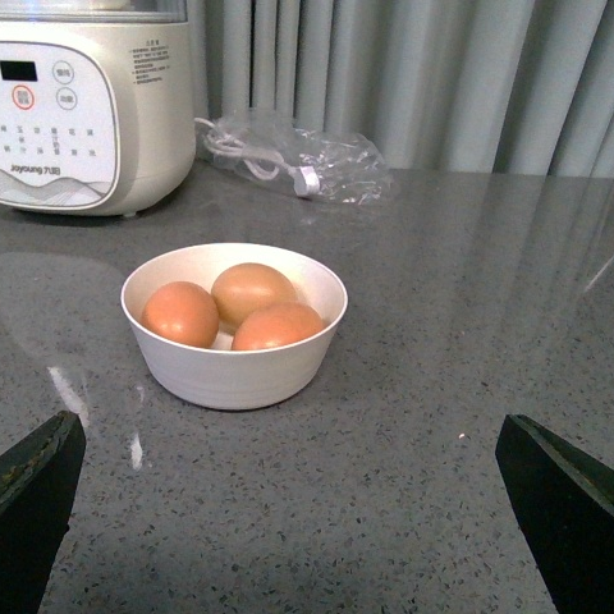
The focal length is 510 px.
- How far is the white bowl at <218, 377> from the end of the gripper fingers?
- ~13.5 cm.
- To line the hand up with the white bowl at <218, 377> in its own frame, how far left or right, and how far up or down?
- Left: 1.9 cm / down: 7.3 cm.
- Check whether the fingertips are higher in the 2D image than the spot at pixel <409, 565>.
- Yes.
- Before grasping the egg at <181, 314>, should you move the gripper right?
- No.
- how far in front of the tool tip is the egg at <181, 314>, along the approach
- ~15.3 cm.
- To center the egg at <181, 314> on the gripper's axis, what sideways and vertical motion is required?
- Left: 3.9 cm / down: 6.3 cm.
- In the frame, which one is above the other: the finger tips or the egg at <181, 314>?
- The egg at <181, 314>.
